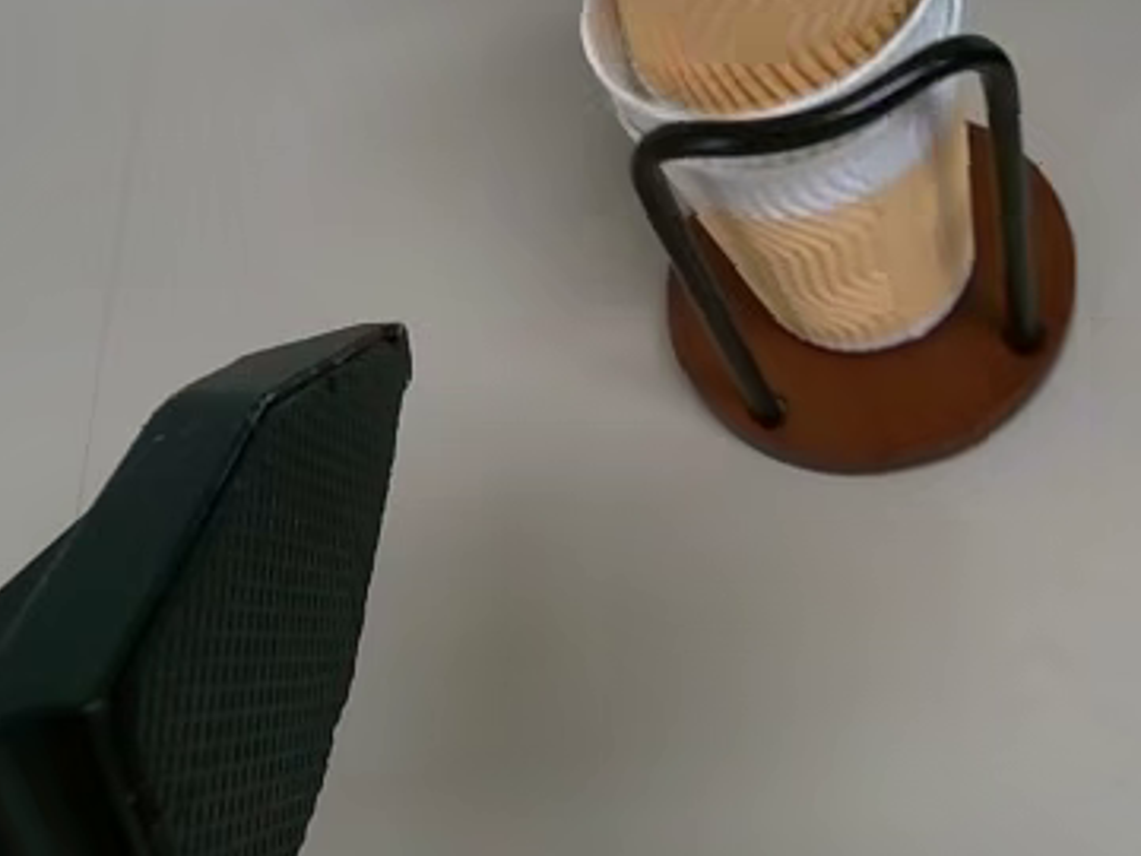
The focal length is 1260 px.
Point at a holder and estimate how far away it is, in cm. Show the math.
Position in the image: (857, 410)
Endpoints: (671, 333), (1061, 211)
Size in pixels = √((1061 - 671)² + (333 - 211)²) = 409 px
Real size ≈ 9.9 cm
Depth = focal length × real size / size in pixels = 1260 × 9.9 / 409 = 30.5 cm
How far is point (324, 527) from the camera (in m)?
0.084
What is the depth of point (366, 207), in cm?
36.4
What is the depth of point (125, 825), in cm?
6.0
